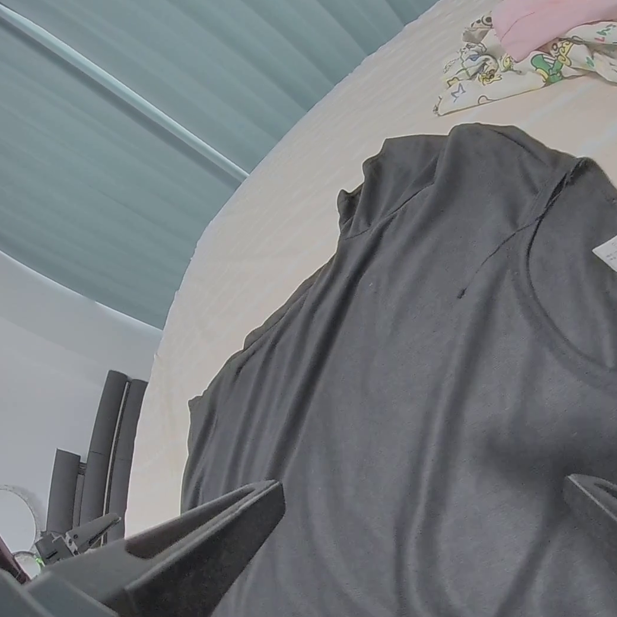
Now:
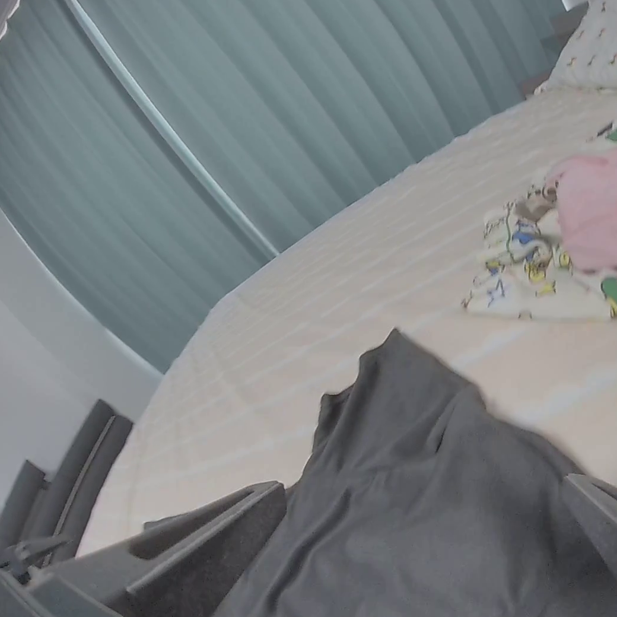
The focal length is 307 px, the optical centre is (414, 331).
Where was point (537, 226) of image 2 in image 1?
[482, 44]
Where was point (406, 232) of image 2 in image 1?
[376, 97]
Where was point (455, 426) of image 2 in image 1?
[443, 157]
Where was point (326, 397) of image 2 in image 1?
[341, 195]
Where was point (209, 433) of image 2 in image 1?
[233, 300]
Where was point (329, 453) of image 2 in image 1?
[357, 222]
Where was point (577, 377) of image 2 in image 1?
[525, 117]
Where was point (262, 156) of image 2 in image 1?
[217, 84]
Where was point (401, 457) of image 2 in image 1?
[408, 198]
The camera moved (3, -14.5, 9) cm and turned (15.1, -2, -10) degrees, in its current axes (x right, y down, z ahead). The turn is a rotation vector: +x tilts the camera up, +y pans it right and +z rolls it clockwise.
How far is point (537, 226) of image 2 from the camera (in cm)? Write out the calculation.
Match in image 1: (482, 44)
Lens distortion: too large to triangulate
Estimated depth ≈ 26.7 cm
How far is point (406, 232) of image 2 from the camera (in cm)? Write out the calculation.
Match in image 1: (376, 97)
Lens distortion: too large to triangulate
Estimated depth ≈ 55.3 cm
